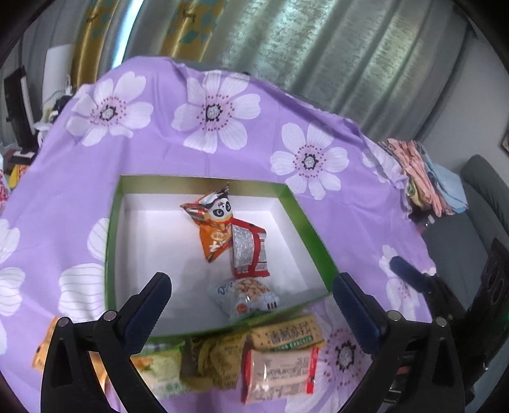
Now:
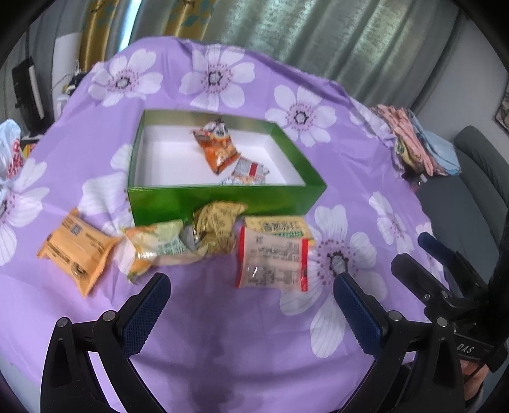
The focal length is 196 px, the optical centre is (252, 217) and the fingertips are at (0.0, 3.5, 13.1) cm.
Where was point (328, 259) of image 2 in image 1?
[336, 353]
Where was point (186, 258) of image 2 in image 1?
[189, 393]
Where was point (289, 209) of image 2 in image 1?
[298, 307]
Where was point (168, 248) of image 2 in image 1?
[170, 392]
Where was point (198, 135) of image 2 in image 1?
[190, 211]
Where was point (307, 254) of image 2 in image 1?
[316, 360]
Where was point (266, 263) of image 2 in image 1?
[273, 384]
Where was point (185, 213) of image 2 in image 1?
[183, 340]
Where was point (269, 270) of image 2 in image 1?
[276, 389]
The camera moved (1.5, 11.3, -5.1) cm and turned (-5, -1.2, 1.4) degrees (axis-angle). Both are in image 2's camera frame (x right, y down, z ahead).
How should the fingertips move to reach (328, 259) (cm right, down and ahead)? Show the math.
In image 1: (336, 353)
Lens distortion: too large to triangulate
Depth ~ 28.2 cm
Right of the camera ~ 11.7 cm
Down from the camera ~ 6.5 cm
From the fingertips = (right, down, depth) - fingertips = (11.7, 6.5, 28.2) - (0.0, 3.5, 13.1) = (11.7, 3.0, 15.1) cm
Between the fingers? no
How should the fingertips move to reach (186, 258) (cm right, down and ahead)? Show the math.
In image 1: (189, 393)
Lens distortion: too large to triangulate
Depth ~ 18.8 cm
Right of the camera ~ -6.7 cm
Down from the camera ~ 4.2 cm
From the fingertips = (right, down, depth) - fingertips = (-6.7, 4.2, 18.8) - (0.0, 3.5, 13.1) = (-6.7, 0.7, 5.7) cm
Between the fingers? no
